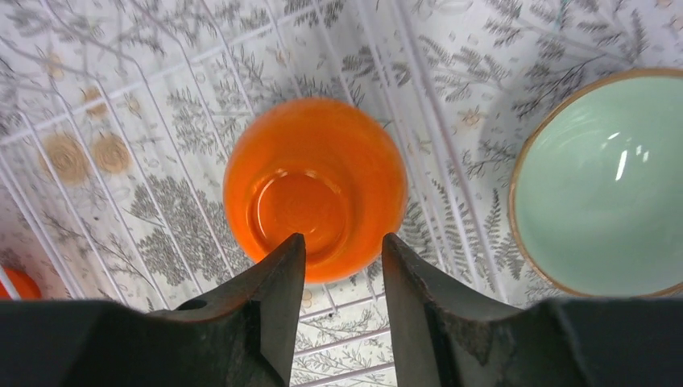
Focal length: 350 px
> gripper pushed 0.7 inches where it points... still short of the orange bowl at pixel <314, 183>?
yep
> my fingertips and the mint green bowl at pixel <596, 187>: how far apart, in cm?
The mint green bowl at pixel <596, 187> is 17.7 centimeters away.
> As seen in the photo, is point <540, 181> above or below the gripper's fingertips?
Point <540, 181> appears above the gripper's fingertips in the photo.
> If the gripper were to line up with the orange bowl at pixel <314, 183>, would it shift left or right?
Pretty sure it's left.
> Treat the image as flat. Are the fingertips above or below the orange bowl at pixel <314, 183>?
In the image, the fingertips are below the orange bowl at pixel <314, 183>.
